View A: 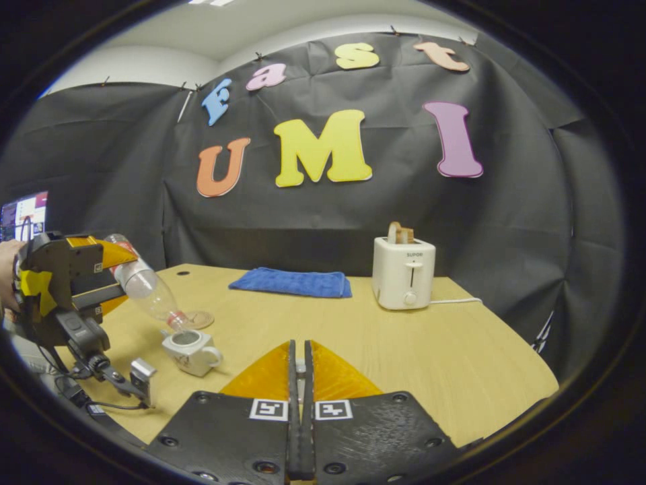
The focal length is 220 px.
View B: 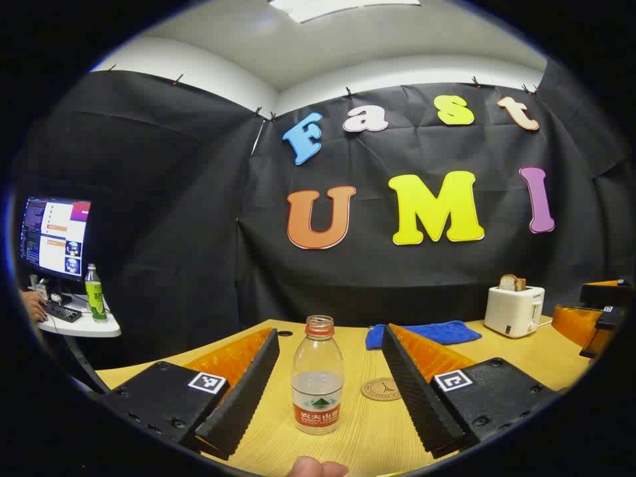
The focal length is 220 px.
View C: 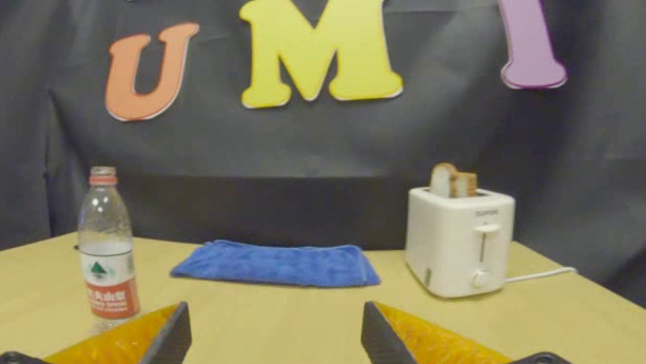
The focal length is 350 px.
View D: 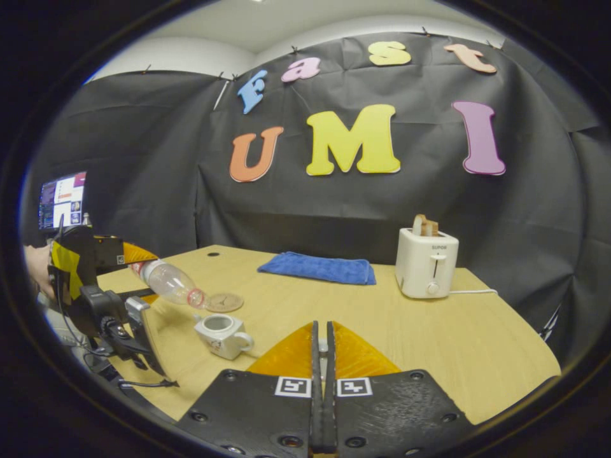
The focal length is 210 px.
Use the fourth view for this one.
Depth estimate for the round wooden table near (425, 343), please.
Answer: 23.1cm
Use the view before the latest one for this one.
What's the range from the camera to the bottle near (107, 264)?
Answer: 28.9cm
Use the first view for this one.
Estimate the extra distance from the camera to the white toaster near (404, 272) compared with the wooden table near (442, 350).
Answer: 15.2cm
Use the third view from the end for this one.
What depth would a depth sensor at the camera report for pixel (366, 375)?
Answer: 33.0cm
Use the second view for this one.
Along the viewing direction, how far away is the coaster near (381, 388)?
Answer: 26.6cm
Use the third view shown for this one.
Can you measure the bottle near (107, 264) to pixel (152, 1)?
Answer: 97.9cm
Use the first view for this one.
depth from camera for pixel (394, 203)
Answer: 60.7cm
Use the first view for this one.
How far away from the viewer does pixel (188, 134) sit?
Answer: 95.9cm
